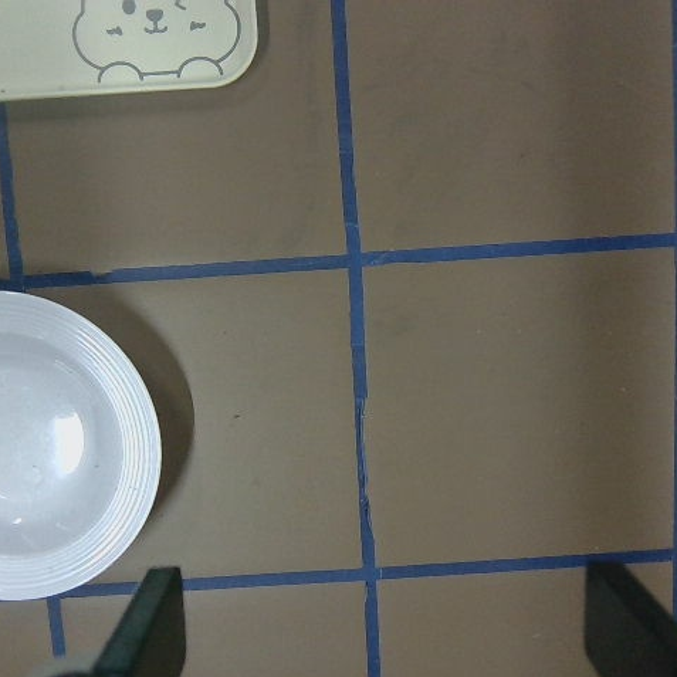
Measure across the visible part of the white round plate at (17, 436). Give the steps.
True span ≈ 22.2 cm
Edge pixels: (17, 294), (17, 598)
Apparent span = 598 − 294 = 304 px
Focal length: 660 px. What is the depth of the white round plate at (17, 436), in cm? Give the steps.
Distance from the camera = focal length × true span ÷ apparent span = 660 × 22.2 ÷ 304 = 48.2 cm
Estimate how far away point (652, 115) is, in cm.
47.1
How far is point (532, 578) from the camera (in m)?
0.514
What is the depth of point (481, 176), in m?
0.476
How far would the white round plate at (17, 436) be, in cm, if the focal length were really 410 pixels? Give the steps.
Distance from the camera = focal length × true span ÷ apparent span = 410 × 22.2 ÷ 304 = 29.9 cm
